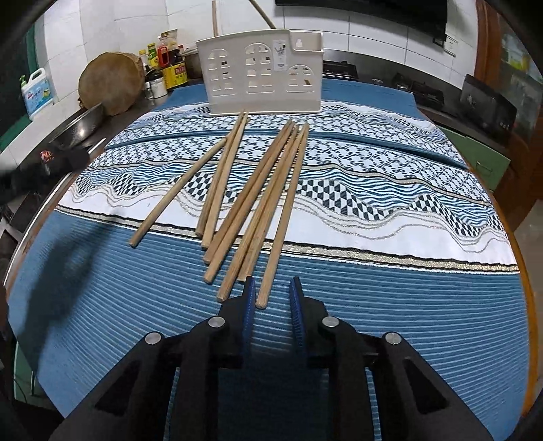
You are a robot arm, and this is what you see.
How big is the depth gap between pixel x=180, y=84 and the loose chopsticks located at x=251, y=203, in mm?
486 millimeters
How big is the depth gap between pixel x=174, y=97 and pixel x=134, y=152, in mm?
189 millimeters
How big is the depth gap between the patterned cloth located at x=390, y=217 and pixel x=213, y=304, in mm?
34 millimeters
